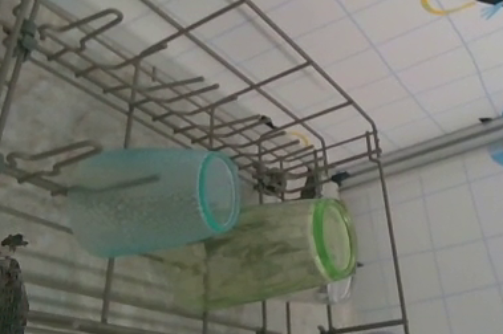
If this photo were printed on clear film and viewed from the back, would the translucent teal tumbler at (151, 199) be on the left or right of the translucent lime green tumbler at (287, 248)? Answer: Right
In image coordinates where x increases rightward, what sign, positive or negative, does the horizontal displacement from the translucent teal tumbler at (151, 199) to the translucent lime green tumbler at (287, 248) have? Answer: Positive
